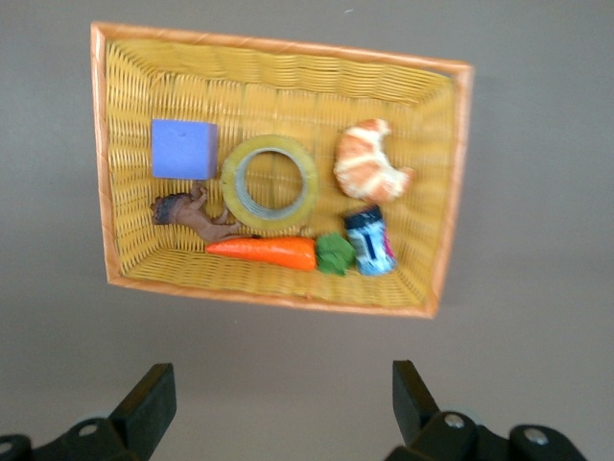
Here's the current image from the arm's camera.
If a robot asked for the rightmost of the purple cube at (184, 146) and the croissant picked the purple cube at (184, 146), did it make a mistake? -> Yes.
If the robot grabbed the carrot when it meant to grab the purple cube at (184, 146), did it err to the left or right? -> Right.
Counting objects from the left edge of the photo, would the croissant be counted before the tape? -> No.
